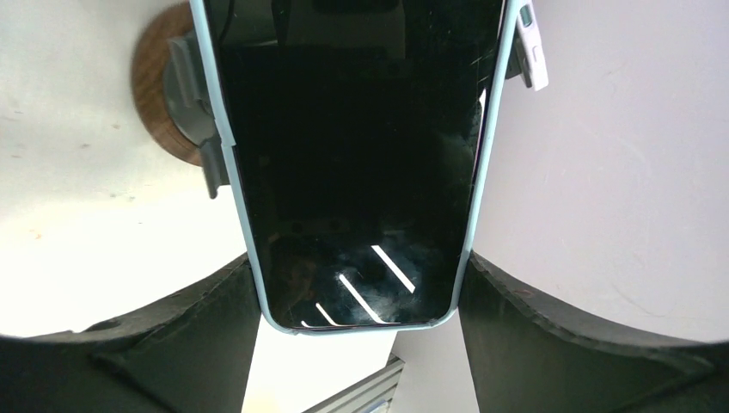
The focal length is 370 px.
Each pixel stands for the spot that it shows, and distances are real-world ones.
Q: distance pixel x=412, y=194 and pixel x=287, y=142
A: 4.0 centimeters
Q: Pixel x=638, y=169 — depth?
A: 45.0 centimeters
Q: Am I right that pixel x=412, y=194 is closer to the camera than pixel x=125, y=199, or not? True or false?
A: true
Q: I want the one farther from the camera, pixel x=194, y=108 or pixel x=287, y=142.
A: pixel x=194, y=108
